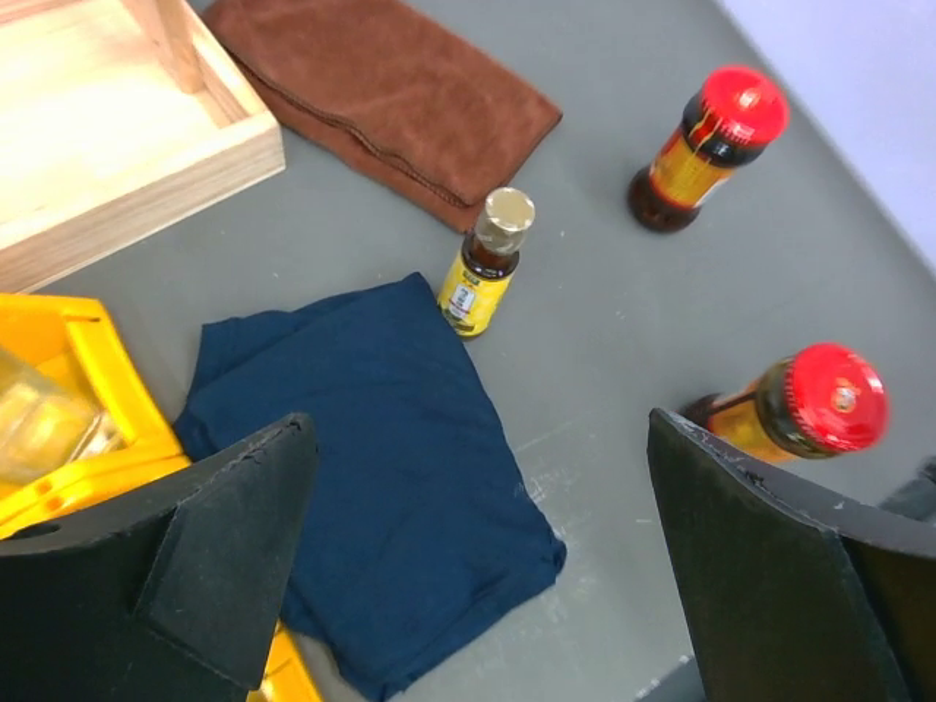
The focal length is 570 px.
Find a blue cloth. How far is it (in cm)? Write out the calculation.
Pixel: (427, 540)
Edge pixels: (275, 312), (465, 643)
Size in pixels = √((465 − 275)² + (643 − 312)²) = 382 px
Physical size ≈ 25.1 cm
Distance from the camera = focal length × physical size ÷ size in pixels = 570 × 25.1 ÷ 382 = 37.5 cm
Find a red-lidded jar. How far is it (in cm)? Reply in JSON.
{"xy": [739, 110], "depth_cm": 39.9}
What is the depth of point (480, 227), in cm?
32.3
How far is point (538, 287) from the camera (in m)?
0.47
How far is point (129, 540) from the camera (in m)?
0.07
